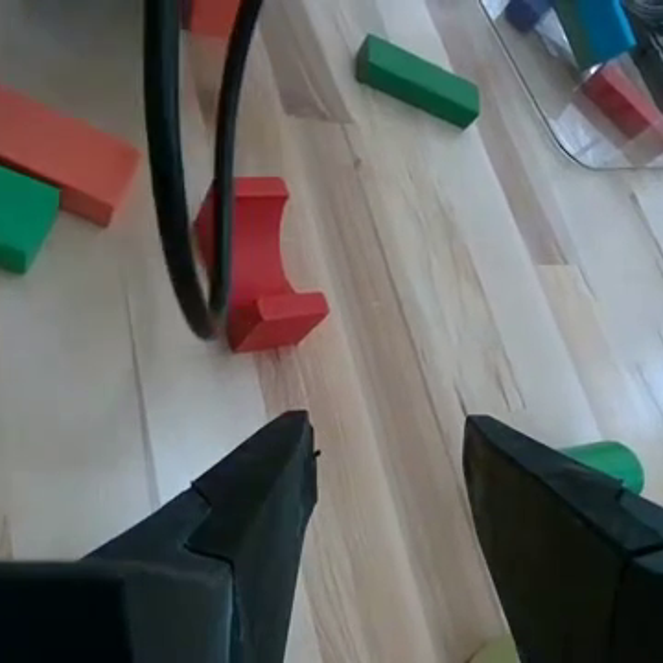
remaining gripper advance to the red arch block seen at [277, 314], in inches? 4.0 inches
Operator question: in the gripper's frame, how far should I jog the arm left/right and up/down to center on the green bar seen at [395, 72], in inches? right by 0.9 inches; up by 2.9 inches
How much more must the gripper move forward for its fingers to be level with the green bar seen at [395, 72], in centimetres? 25.7 centimetres
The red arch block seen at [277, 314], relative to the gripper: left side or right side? left
